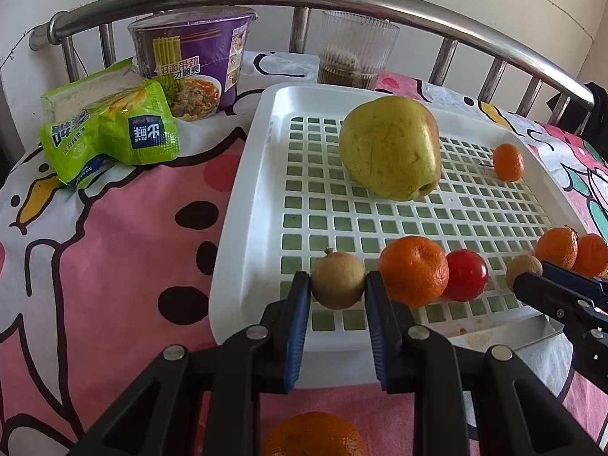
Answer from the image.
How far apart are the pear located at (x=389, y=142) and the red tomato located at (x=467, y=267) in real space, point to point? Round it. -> Going straight from the pear located at (x=389, y=142) to the red tomato located at (x=467, y=267) covers 8cm.
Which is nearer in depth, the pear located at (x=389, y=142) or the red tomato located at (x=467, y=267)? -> Of the pear located at (x=389, y=142) and the red tomato located at (x=467, y=267), the lower depth value goes to the red tomato.
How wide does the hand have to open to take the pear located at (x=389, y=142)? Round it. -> For the pear located at (x=389, y=142), the width is 6cm.
